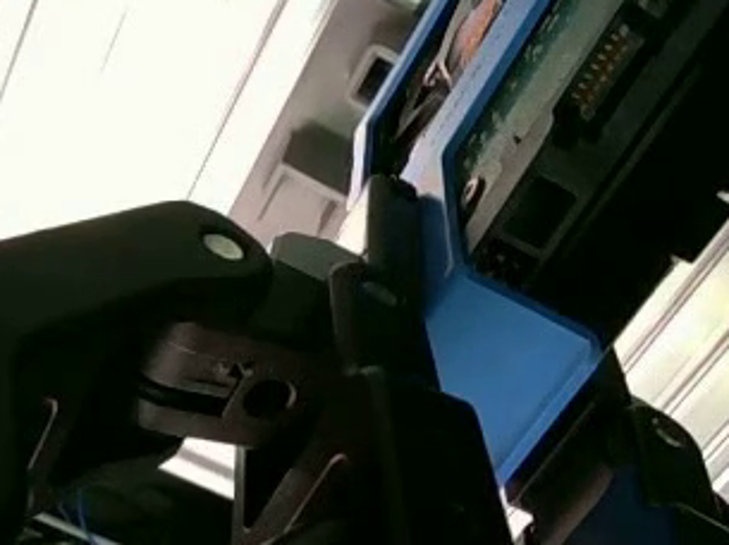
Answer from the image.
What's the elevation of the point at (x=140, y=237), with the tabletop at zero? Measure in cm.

36.7

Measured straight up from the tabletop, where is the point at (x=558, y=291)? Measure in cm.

34.1

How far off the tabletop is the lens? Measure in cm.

46.2

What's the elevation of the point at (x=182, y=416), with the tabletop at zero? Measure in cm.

37.4

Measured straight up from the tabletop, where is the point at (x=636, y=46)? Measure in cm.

33.3

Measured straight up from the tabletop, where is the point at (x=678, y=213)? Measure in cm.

34.1

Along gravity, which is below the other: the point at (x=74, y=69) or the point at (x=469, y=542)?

point at (x=74, y=69)

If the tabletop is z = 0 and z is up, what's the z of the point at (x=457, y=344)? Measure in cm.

34.8

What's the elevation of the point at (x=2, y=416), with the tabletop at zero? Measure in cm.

40.0

